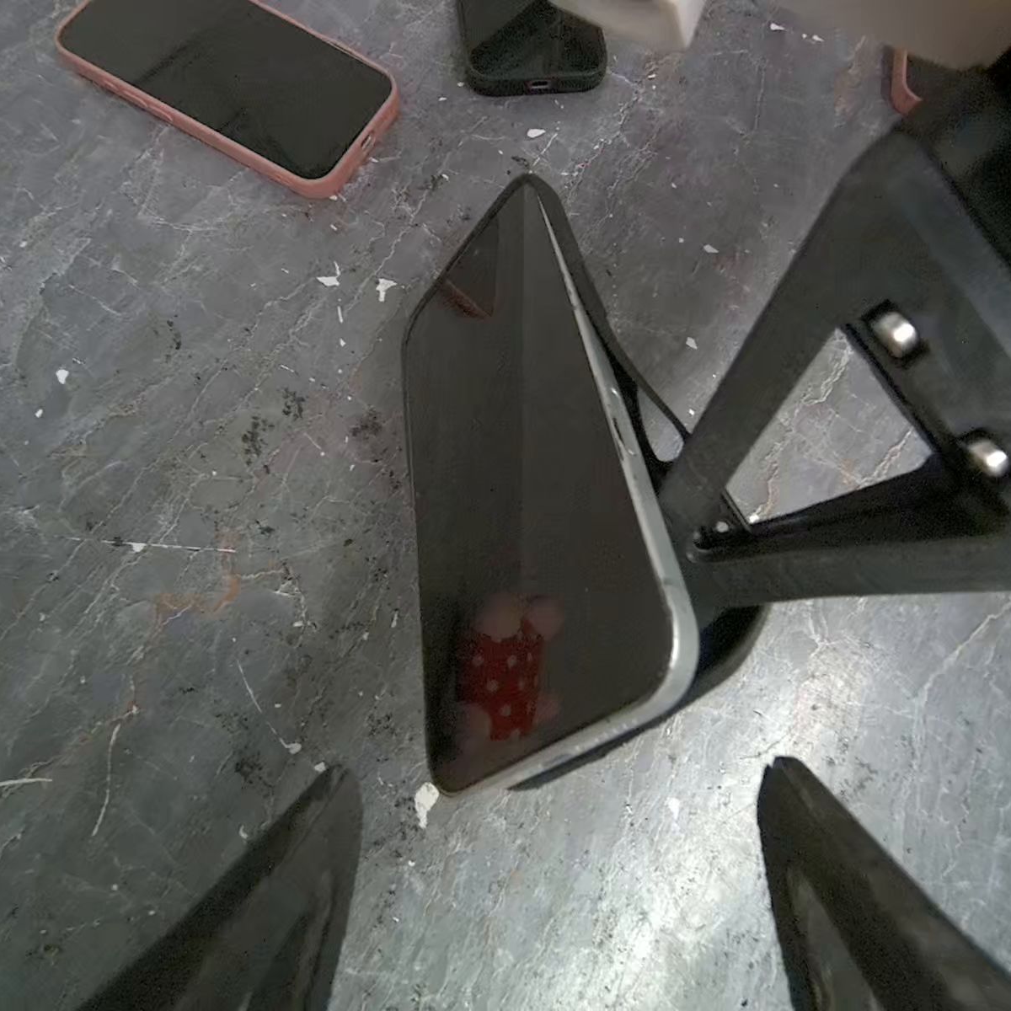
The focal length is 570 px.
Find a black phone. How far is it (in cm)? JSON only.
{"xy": [533, 50], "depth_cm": 29.5}
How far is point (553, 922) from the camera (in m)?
0.19
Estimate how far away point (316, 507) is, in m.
0.23
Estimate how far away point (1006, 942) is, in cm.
20.5
